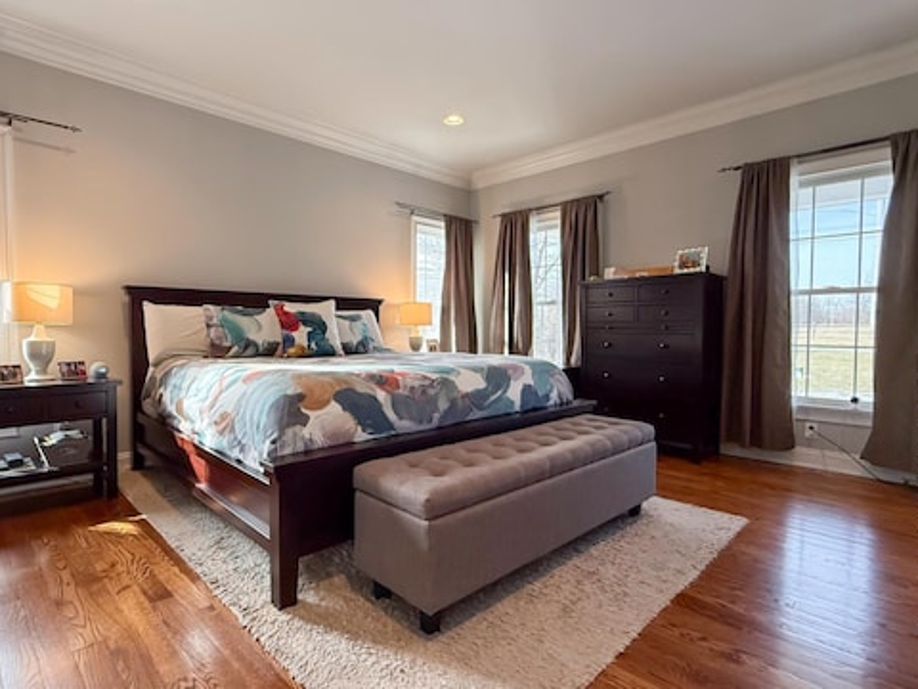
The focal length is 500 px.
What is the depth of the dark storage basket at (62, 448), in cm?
289.1
